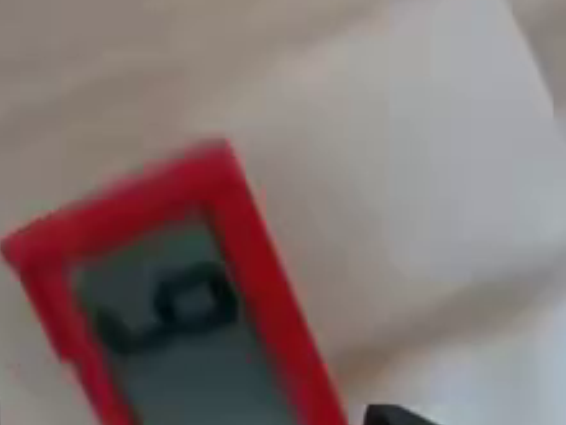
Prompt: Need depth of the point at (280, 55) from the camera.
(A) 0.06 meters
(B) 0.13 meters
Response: B

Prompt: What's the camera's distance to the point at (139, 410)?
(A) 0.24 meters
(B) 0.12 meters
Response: B

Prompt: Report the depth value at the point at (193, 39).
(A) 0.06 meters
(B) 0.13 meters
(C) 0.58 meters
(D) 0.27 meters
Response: B

